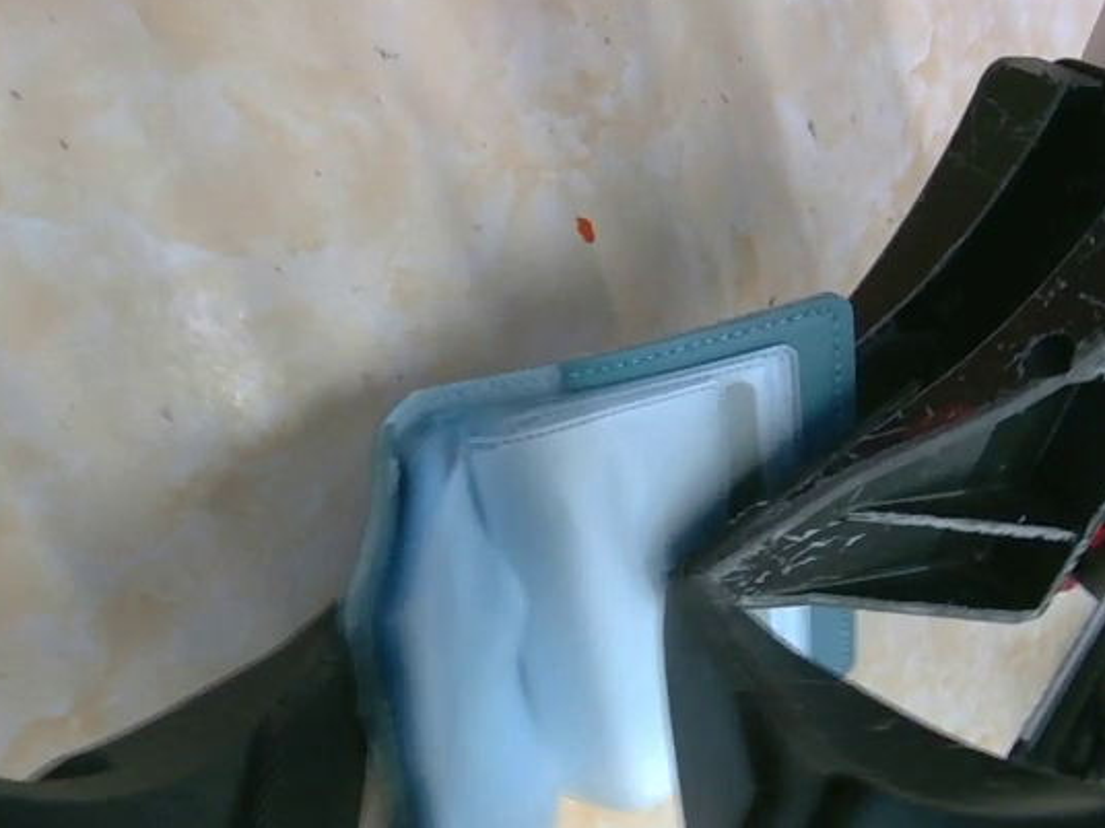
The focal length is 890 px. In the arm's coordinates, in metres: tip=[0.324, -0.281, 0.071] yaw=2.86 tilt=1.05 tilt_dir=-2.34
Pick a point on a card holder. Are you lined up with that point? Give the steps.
Card holder: pixel (565, 470)
Going straight down, the gripper lands at: (465, 586)
Offset right in the image ≈ 0.018 m
Offset up in the image ≈ 0.022 m
Image right, in the arm's axes = (cos(yaw), sin(yaw)) = (cos(2.86), sin(2.86)) = (-0.961, 0.278)
Image up, in the arm's axes = (-sin(yaw), cos(yaw)) = (-0.278, -0.961)
Move = offset right · image right + offset up · image up = 0.018 · (-0.961, 0.278) + 0.022 · (-0.278, -0.961) = (-0.023, -0.016) m
Goal = tip + move = (0.324, -0.281) + (-0.023, -0.016) = (0.301, -0.297) m
Length of the move = √((-0.023)² + (-0.016)²) = 0.028 m
Lined up (within 0.02 m)? 0.028 ≥ 0.02, so no
